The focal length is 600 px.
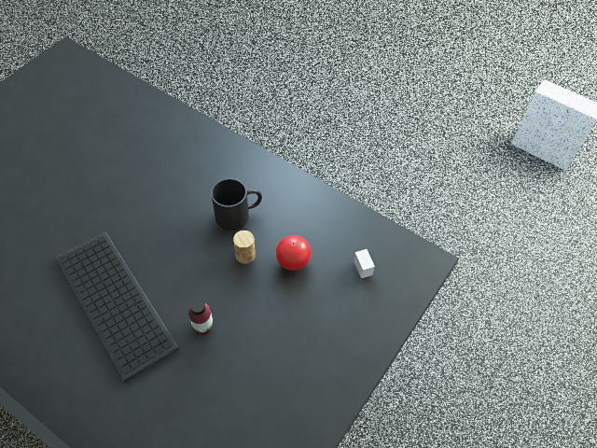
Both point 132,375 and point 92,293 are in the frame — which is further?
point 92,293

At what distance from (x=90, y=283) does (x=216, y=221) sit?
32.5 centimetres

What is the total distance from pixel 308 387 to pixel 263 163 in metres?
0.611

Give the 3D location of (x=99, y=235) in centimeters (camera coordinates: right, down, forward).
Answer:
(-47.5, 2.8, 144.1)

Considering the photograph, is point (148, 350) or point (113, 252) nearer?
point (148, 350)

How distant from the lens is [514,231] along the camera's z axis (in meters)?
2.233

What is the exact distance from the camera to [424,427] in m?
1.829

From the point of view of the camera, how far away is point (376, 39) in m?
2.822

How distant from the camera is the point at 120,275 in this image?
1378 millimetres

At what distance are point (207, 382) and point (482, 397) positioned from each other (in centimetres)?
100.8

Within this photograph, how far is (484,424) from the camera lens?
6.028 feet

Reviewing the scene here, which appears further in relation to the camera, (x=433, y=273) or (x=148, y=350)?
(x=433, y=273)

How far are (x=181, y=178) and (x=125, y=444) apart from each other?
665 millimetres

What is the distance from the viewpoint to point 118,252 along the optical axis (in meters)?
1.416

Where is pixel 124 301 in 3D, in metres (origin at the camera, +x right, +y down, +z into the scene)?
(-0.388, 0.171, 1.346)

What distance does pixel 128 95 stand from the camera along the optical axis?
1723 mm

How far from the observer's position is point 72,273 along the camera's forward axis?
138.0cm
